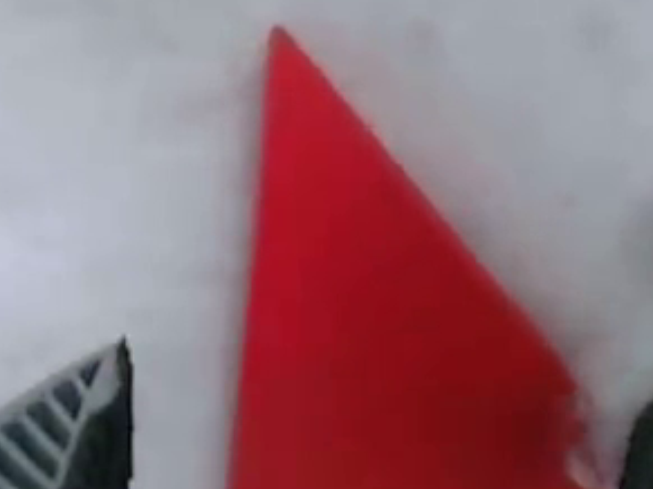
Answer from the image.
The range from the camera to the point at (353, 460) is 12.6 centimetres.
Measured from the camera, the point at (308, 268) is 11.7 centimetres away.
The point at (144, 220) sits 11.8 centimetres from the camera.
